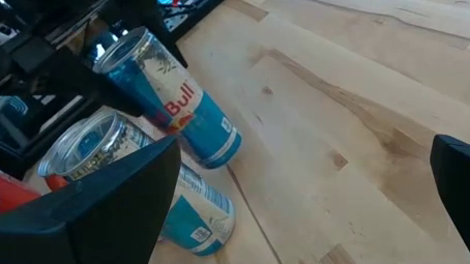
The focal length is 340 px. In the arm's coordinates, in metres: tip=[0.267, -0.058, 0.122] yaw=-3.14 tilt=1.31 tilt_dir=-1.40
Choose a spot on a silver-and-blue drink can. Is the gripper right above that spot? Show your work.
Silver-and-blue drink can: at (138, 63)
Going straight down, the gripper lands: below the picture
Error right in the picture ≈ -0.122 m
Error up in the picture ≈ 0.132 m
Picture right, in the arm's axes = (cos(yaw), sin(yaw)) = (cos(-3.14), sin(-3.14)) = (-1.000, -0.002)
Picture up, in the arm's axes = (-sin(yaw), cos(yaw)) = (0.002, -1.000)
Move = error right × picture right + error up × picture up = -0.122 × (-1.000, -0.002) + 0.132 × (0.002, -1.000) = (0.122, -0.132) m
Goal = tip + move = (0.267, -0.058) + (0.122, -0.132) = (0.389, -0.190) m
Length of the move = √(0.122² + (-0.132)²) = 0.180 m
Lined up (within 0.02 m)? 0.180 ≥ 0.02, so no
